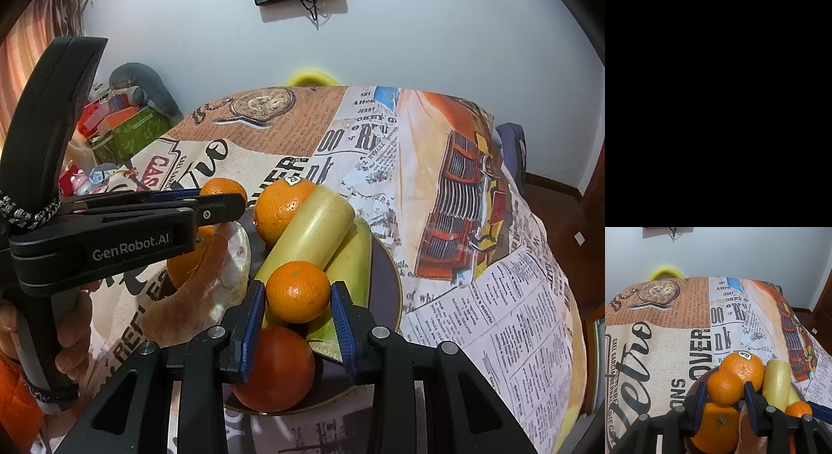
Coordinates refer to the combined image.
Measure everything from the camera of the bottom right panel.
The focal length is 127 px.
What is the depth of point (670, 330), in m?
0.25
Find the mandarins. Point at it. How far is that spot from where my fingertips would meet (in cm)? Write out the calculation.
Where the fingertips would meet: at (726, 386), depth: about 13.1 cm
Mandarins: at (725, 388), depth: about 10.6 cm
Forward = object depth - fingertip depth = 10.6 - 13.1 = -2.5 cm
Right of the fingertips: about -0.1 cm
Down from the fingertips: about -0.4 cm
Straight-line distance = sqrt(forward^2 + right^2 + down^2) = sqrt((-2.5)^2 + (-0.1)^2 + (-0.4)^2) = 2.5 cm
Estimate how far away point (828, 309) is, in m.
1.38
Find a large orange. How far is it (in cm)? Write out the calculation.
Pixel: (742, 369)
Edges: (727, 356), (763, 379)
Size in pixels = sqrt((763 - 727)^2 + (379 - 356)^2) = 43 px
Physical size: about 5.8 cm
Depth = focal length * physical size / size in pixels = 127 * 5.8 / 43 = 17.1 cm
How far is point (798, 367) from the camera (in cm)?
23.3
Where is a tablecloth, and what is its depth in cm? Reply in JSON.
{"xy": [660, 348], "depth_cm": 21.6}
